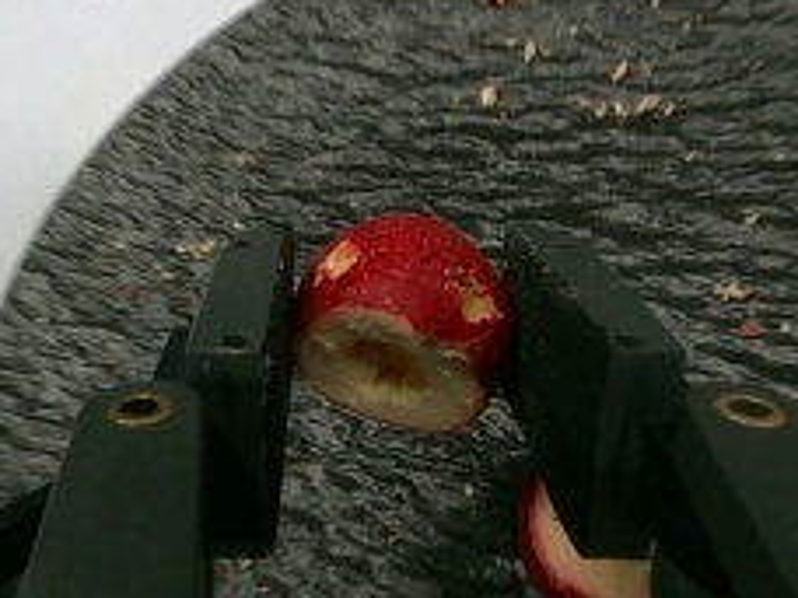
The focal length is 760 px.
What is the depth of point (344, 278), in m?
0.097
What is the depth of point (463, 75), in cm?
17.6
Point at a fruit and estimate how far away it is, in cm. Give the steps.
Pixel: (404, 302)
Opposite edges: (304, 284), (506, 352)
Size in pixels = √((506 - 304)² + (352 - 284)²) = 213 px
Physical size ≈ 2.7 cm
Distance = focal length · physical size / size in pixels = 760 · 2.7 / 213 = 9.6 cm
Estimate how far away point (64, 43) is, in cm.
29.1
